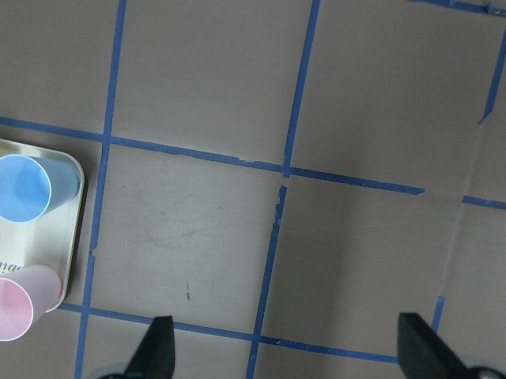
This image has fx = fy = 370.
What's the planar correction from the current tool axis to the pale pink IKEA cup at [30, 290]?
Left by 28.3 centimeters; down by 9.2 centimeters.
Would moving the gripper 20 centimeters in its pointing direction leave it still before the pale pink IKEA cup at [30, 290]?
Yes.
